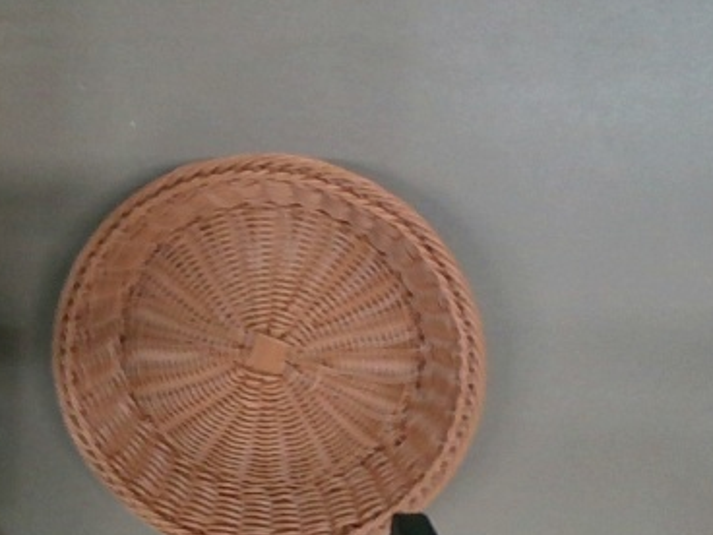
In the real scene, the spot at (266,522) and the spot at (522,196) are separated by 30.0 centimetres, point to point.
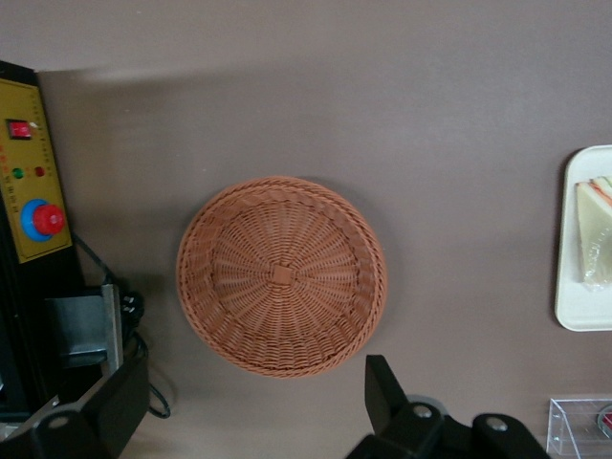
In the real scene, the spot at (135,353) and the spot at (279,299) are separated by 26.7 centimetres, point to point.
